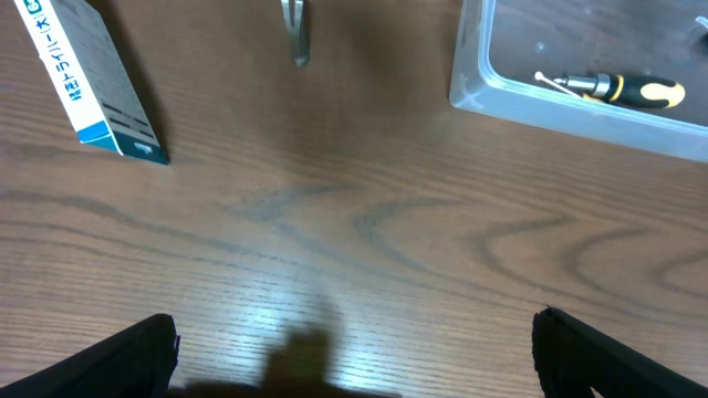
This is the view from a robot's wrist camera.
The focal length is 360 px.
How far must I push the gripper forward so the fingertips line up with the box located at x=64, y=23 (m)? 0.204 meters.
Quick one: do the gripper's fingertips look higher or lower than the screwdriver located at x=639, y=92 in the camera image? Lower.
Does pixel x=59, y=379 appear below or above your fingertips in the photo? Below.
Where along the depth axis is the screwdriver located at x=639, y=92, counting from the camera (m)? 0.343 meters.
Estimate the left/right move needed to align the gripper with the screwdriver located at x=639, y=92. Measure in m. Right: 0.273 meters.
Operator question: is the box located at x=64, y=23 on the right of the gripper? No.
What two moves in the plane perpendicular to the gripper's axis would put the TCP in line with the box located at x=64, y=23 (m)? Left: 0.203 meters, up: 0.073 meters.
